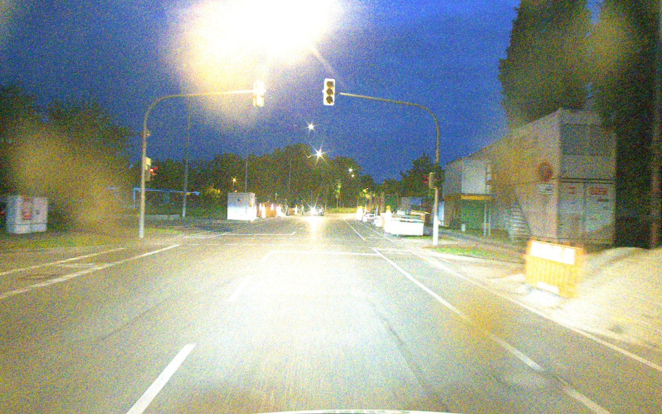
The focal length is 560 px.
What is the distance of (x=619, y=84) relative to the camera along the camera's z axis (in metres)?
22.7

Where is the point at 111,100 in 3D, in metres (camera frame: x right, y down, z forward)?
(-12.40, -5.42, 30.74)

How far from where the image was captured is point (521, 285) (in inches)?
448

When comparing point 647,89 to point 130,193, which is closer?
point 647,89

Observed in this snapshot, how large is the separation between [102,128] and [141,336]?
2727 centimetres

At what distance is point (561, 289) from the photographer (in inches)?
374

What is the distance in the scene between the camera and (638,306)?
7.48m

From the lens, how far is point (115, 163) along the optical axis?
3215 centimetres

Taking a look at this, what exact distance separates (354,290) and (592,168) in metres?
17.3

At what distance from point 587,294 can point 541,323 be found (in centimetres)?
132

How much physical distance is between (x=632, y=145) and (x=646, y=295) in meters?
17.7

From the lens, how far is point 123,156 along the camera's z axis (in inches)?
1253

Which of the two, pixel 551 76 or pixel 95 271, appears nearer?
pixel 95 271

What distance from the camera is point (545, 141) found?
25.0m

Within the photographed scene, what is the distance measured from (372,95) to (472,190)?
23208 millimetres

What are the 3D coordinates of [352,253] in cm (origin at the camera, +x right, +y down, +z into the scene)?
(48, 145, 1708)

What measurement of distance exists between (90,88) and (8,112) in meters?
6.99

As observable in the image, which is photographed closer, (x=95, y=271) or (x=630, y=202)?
(x=95, y=271)

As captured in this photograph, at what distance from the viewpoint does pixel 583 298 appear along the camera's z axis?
8.77 metres

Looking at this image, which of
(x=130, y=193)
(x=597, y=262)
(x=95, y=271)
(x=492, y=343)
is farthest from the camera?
(x=130, y=193)

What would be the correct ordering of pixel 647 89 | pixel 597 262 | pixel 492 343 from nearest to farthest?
pixel 492 343 < pixel 597 262 < pixel 647 89

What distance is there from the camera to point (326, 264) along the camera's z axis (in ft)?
45.0

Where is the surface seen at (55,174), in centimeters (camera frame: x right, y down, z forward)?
(-1302, -131, 2581)
